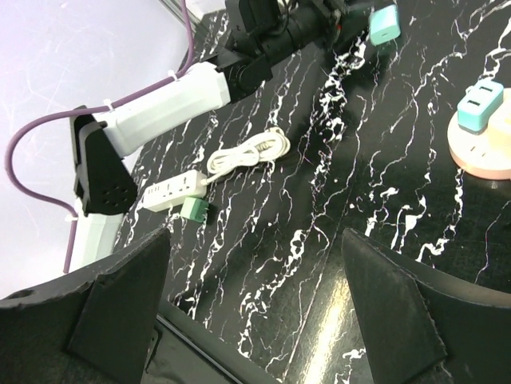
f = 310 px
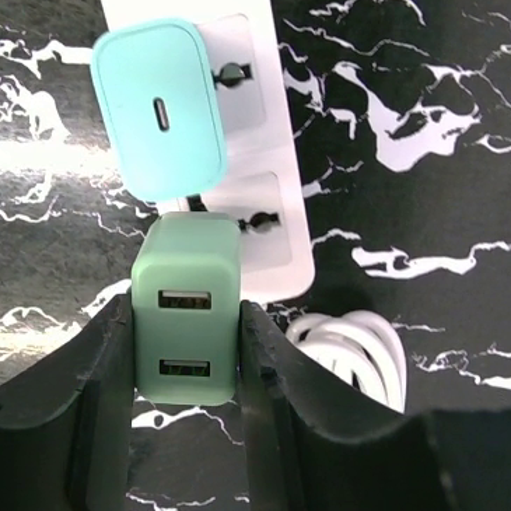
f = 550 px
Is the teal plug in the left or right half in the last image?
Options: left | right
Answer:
left
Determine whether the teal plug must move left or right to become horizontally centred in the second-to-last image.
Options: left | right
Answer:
left
